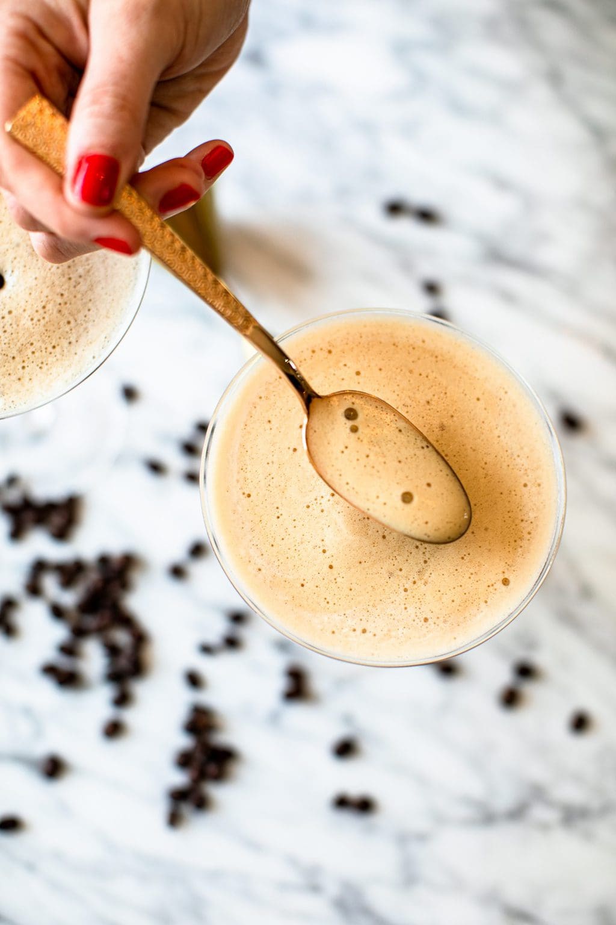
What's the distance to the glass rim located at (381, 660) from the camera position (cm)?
I'd say 32.6 centimetres.
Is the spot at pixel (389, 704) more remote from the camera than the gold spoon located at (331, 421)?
Yes
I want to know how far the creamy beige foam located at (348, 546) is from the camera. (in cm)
That's 32.8 centimetres.
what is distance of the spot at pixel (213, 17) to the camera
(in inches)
Maybe 13.0 inches.
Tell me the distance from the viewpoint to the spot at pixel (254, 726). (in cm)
Its depth is about 41.5 centimetres.
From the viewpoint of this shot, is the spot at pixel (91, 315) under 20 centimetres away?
No
